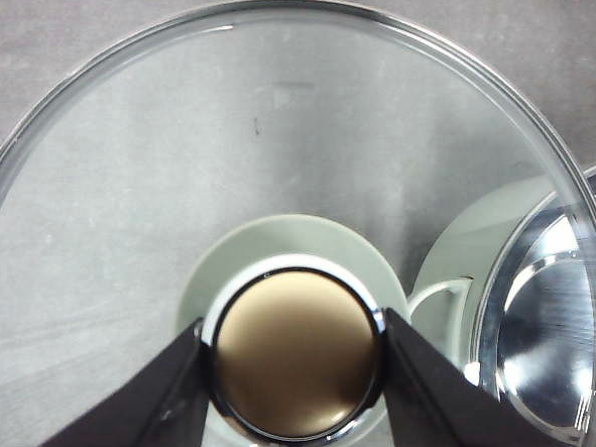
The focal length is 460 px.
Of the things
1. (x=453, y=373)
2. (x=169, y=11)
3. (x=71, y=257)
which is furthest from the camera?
(x=169, y=11)

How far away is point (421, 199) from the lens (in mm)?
387

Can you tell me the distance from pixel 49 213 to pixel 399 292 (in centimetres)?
32.6

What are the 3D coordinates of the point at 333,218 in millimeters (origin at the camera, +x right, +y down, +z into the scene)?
(30, -4, 385)

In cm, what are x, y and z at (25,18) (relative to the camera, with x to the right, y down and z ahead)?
(-23.7, -17.8, 39.9)

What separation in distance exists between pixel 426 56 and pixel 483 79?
2.3 cm

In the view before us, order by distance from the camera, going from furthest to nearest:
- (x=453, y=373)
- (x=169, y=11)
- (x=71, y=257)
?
(x=169, y=11)
(x=71, y=257)
(x=453, y=373)

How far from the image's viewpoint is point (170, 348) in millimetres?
104

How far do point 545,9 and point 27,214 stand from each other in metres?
0.479

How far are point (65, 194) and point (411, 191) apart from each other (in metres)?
0.290

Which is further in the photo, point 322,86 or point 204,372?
point 322,86

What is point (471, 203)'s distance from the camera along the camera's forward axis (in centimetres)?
38.4

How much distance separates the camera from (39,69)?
1.293 ft

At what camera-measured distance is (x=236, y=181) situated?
387mm

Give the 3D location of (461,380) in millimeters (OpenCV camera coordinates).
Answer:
(31, 30, 88)

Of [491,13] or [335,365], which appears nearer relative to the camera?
[335,365]

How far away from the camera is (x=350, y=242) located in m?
0.136

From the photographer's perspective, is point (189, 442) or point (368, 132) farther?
point (368, 132)

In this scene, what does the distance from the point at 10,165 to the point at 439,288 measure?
0.210 meters

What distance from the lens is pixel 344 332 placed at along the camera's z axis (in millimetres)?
111

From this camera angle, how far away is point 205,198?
1.263 ft

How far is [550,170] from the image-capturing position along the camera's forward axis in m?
0.178

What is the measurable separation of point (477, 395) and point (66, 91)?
156mm
